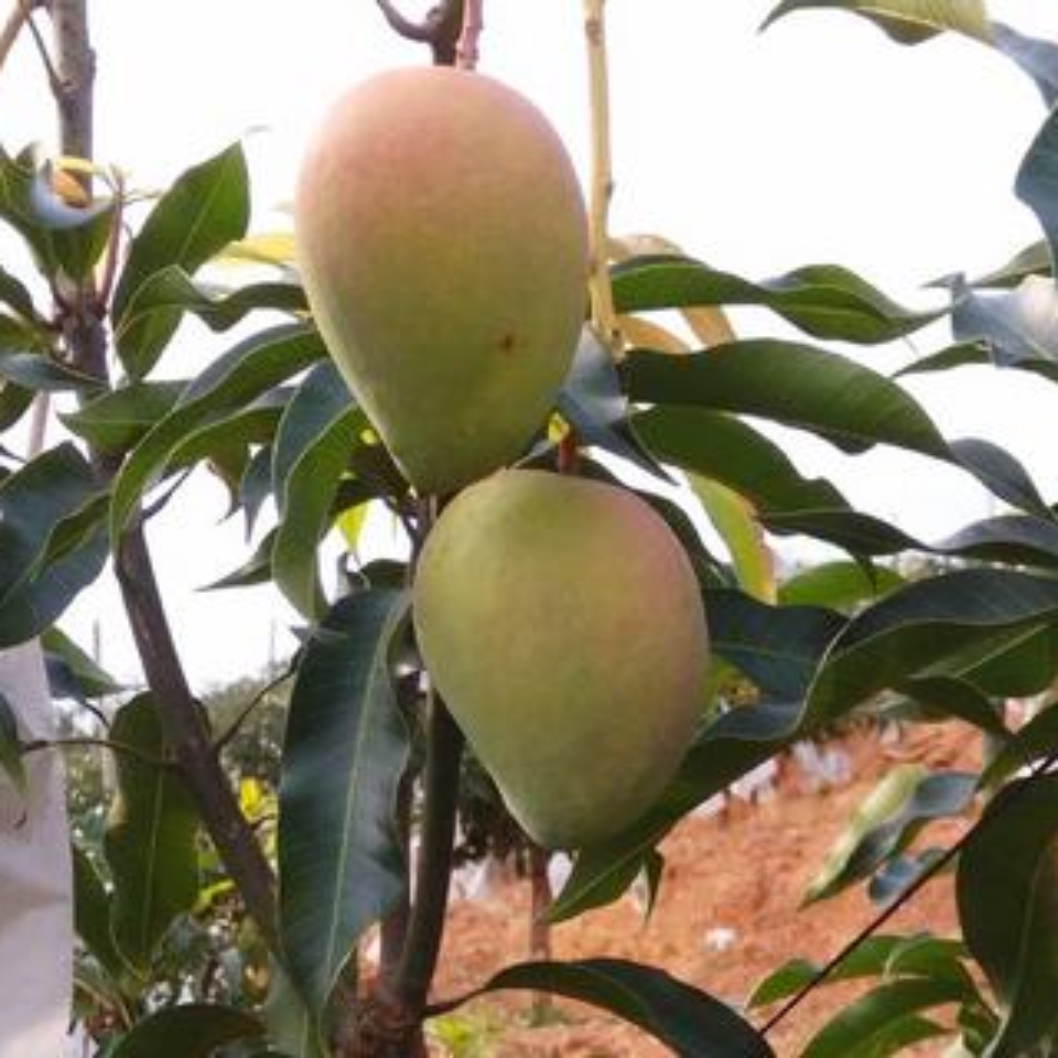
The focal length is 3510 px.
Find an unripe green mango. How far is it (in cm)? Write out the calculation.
Pixel: (444, 266)
Opposite edges: (418, 67), (471, 481)
Span in pixels = sqrt((471 - 418)**2 + (481 - 67)**2) = 417 px
Actual span ~ 10.7 cm
Depth = focal length * actual span / span in pixels = 3510 * 10.7 / 417 = 90.1 cm
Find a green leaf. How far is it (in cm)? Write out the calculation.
Pixel: (342, 788)
Opposite edges: (319, 993), (362, 593)
Span in pixels = sqrt((362 - 319)**2 + (993 - 593)**2) = 402 px
Actual span ~ 11.8 cm
Depth = focal length * actual span / span in pixels = 3510 * 11.8 / 402 = 103.0 cm
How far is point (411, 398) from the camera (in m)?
0.904
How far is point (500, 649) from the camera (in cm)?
92.1
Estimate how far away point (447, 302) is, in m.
0.892
